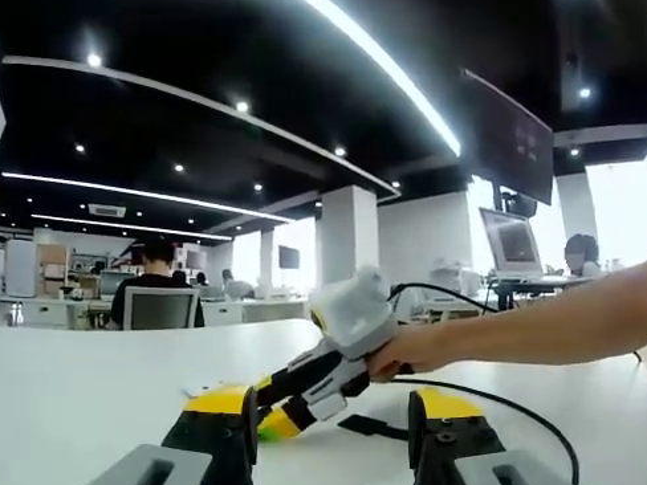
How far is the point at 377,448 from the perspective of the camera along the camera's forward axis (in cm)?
20.3

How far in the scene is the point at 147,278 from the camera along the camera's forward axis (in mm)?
1264

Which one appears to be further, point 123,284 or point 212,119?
point 212,119

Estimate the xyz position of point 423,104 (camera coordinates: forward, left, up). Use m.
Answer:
(2.266, -0.921, 1.299)

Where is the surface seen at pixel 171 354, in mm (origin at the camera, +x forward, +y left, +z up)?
(500, 326, -234)

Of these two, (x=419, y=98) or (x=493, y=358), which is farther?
(x=419, y=98)

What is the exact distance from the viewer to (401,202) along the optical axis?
213.19 inches

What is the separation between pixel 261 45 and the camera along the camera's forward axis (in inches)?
77.61

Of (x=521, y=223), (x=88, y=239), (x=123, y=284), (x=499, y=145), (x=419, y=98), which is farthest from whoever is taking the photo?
(x=88, y=239)

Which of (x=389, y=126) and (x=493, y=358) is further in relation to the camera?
(x=389, y=126)

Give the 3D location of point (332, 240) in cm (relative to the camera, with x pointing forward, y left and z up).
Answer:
(483.9, -14.9, 3.4)

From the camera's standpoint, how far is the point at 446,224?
4.74 metres

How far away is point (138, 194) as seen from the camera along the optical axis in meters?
4.46

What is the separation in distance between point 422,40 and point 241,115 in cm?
186.0

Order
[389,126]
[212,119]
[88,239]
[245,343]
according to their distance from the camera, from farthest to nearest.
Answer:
[88,239], [389,126], [212,119], [245,343]

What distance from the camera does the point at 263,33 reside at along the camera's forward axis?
6.035ft

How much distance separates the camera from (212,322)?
2194mm

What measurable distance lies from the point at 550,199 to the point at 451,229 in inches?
156.82

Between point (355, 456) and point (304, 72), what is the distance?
2848 mm

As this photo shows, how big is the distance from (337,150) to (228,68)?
196.8cm

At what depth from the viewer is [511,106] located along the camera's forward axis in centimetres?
76.8

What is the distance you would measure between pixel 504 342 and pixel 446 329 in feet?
0.21

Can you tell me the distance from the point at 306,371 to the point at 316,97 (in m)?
2.98
